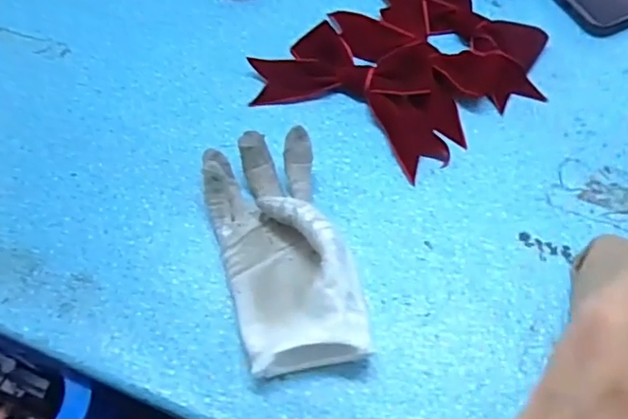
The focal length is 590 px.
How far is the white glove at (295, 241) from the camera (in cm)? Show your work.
Edge pixels: (252, 130), (316, 367)
Physical span ≈ 15.6 cm
Apparent span = √((316 - 252)² + (367 - 130)²) = 245 px
Depth = focal length · physical span / apparent span = 590 · 15.6 / 245 = 37.6 cm
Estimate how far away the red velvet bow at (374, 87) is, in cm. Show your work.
Edge pixels: (248, 58), (449, 157)
Physical span ≈ 17.0 cm
Apparent span = √((449 - 248)² + (157 - 58)²) = 224 px
Depth = focal length · physical span / apparent span = 590 · 17.0 / 224 = 44.8 cm
